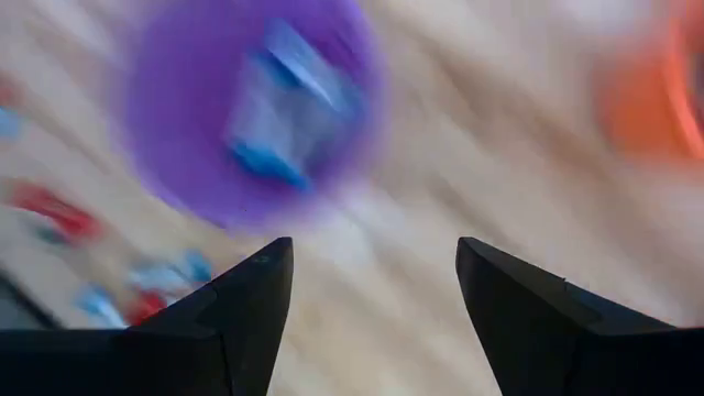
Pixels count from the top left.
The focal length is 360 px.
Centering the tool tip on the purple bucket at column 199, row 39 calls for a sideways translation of 128 mm left.
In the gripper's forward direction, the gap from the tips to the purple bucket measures 205 mm.
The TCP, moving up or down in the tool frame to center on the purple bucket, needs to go 72 mm up.
